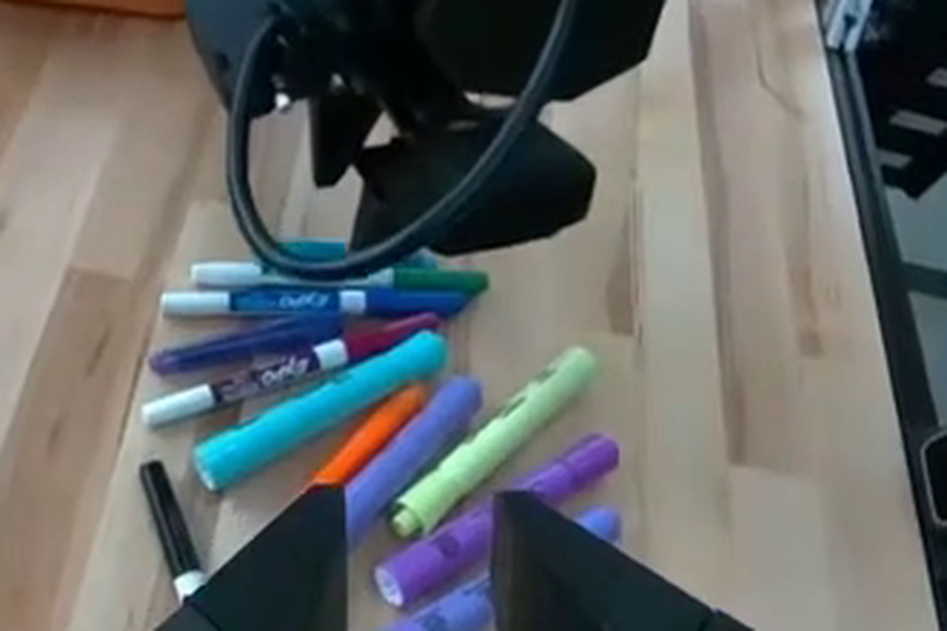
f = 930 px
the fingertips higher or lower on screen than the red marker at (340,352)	Lower.
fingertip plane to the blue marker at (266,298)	0.299 m.
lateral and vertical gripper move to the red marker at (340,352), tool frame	Left 0.016 m; down 0.072 m.
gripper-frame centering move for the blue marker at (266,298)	Left 0.048 m; down 0.051 m.
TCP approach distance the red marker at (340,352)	0.285 m.
